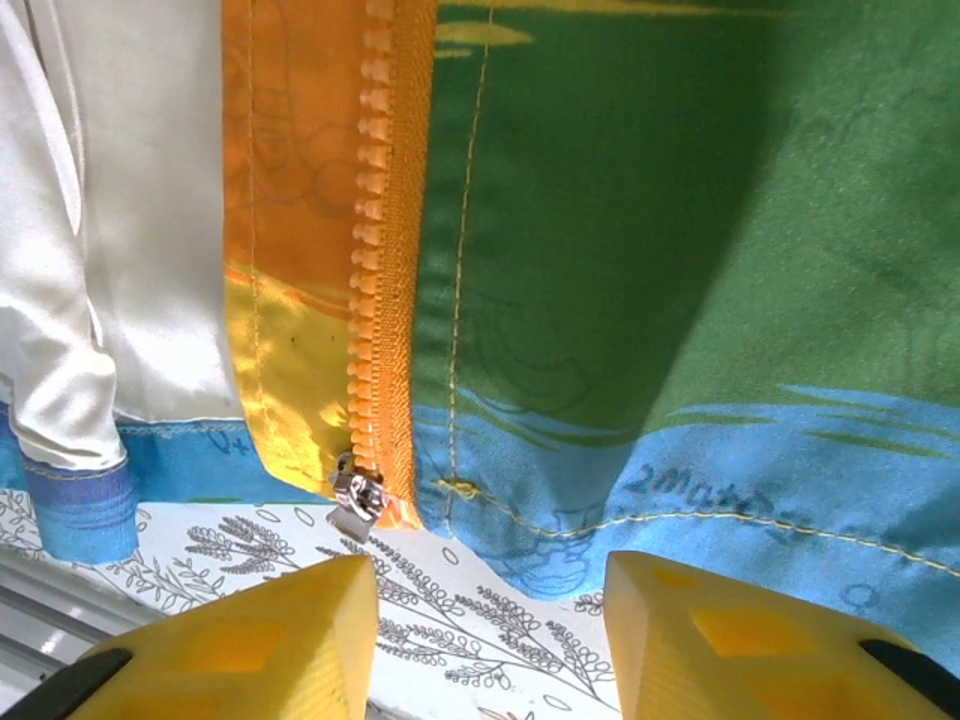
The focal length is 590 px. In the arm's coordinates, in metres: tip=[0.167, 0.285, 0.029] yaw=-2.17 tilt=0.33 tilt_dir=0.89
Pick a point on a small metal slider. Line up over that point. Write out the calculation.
Small metal slider: pixel (357, 495)
Going straight down, the gripper lands at: (507, 546)
Error right in the picture ~ -0.027 m
Error up in the picture ~ 0.007 m
Picture right, in the arm's axes = (cos(yaw), sin(yaw)) = (cos(-2.17), sin(-2.17)) = (-0.564, -0.826)
Picture up, in the arm's axes = (-sin(yaw), cos(yaw)) = (0.826, -0.564)
Move = error right * picture right + error up * picture up = -0.027 * (-0.564, -0.826) + 0.007 * (0.826, -0.564) = (0.021, 0.018) m
Goal = tip + move = (0.167, 0.285) + (0.021, 0.018) = (0.188, 0.303) m
Length of the move = sqrt(0.021**2 + 0.018**2) = 0.028 m
Lined up already (within 0.02 m)? 0.028 >= 0.02, so no
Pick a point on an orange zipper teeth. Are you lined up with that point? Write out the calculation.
Orange zipper teeth: pixel (375, 255)
Going straight down, the gripper lands at: (507, 546)
Error right in the picture ~ -0.019 m
Error up in the picture ~ 0.050 m
Picture right, in the arm's axes = (cos(yaw), sin(yaw)) = (cos(-2.17), sin(-2.17)) = (-0.564, -0.826)
Picture up, in the arm's axes = (-sin(yaw), cos(yaw)) = (0.826, -0.564)
Move = error right * picture right + error up * picture up = -0.019 * (-0.564, -0.826) + 0.050 * (0.826, -0.564) = (0.052, -0.013) m
Goal = tip + move = (0.167, 0.285) + (0.052, -0.013) = (0.219, 0.272) m
Length of the move = sqrt(0.052**2 + (-0.013)**2) = 0.054 m
Lined up (within 0.02 m)? 0.054 >= 0.02, so no
